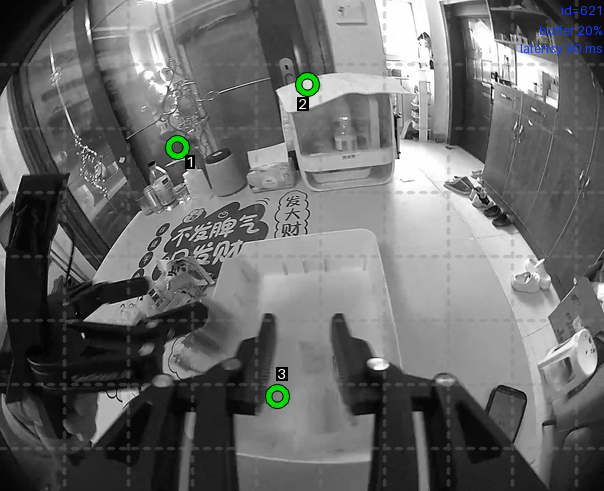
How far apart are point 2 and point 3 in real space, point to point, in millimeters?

About 603 millimetres, straight-line.

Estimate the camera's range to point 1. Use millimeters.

About 672 millimetres.

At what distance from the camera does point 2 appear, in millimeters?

It's roughly 411 millimetres from the lens.

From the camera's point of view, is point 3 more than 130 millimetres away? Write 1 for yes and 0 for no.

1

